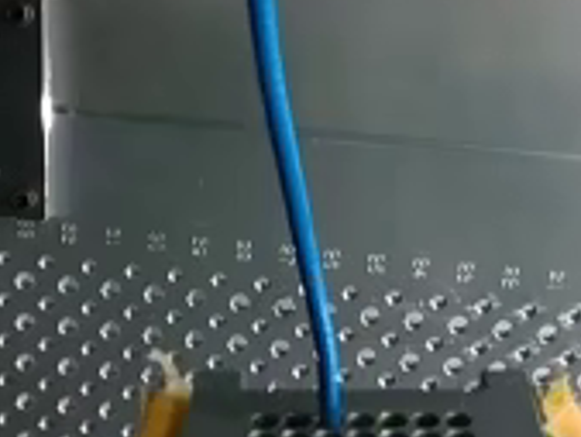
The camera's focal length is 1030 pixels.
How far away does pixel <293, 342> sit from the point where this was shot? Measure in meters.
Roughly 0.471 meters.
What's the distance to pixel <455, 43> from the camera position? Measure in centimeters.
Roughly 43.2 centimeters.
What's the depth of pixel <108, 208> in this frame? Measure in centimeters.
Roughly 47.0 centimeters.
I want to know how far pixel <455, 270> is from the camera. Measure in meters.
Roughly 0.454 meters.
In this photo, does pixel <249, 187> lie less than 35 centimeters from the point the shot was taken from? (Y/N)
N.
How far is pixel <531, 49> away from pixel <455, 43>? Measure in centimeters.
Roughly 3.1 centimeters.
